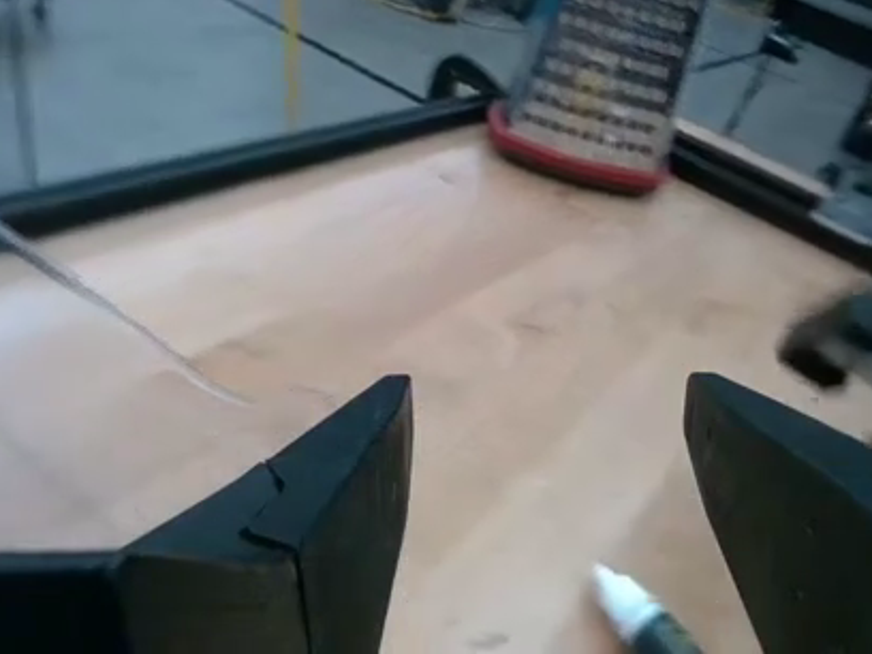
The left/right gap between the gripper fingers and the white-tipped bottle seen at x=642, y=618 measures 45 mm right.
From the look of it, the white-tipped bottle seen at x=642, y=618 is 238 mm from the camera.
Seen from the wrist camera, the white-tipped bottle seen at x=642, y=618 sits off the gripper axis vertically, at 137 mm down.
